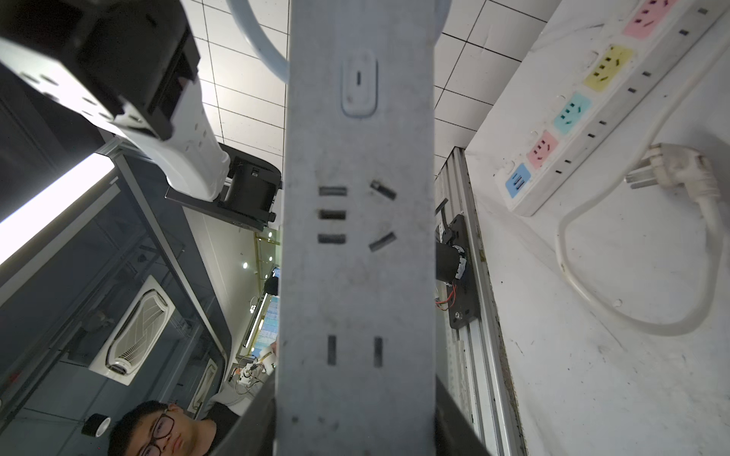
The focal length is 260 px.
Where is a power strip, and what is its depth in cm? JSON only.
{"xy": [637, 54], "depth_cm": 22.5}
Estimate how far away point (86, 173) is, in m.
0.644
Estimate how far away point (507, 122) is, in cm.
44.8
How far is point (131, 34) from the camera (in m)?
0.119
